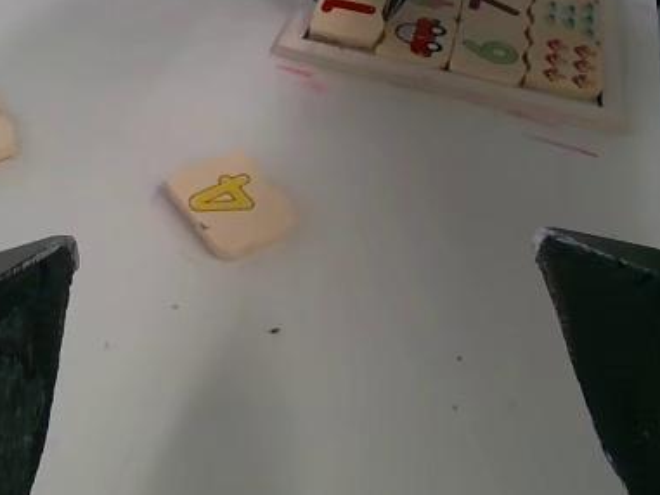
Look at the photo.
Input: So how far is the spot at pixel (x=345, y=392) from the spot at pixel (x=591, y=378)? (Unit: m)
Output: ~0.090 m.
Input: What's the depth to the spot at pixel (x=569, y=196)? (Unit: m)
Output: ~0.236 m.
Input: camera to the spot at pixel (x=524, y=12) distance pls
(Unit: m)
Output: ~0.297 m.
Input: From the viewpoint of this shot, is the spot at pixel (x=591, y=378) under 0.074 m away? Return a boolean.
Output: False
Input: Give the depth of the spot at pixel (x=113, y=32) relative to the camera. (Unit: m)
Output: ~0.266 m.
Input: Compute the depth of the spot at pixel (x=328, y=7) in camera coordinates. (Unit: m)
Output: ~0.280 m.
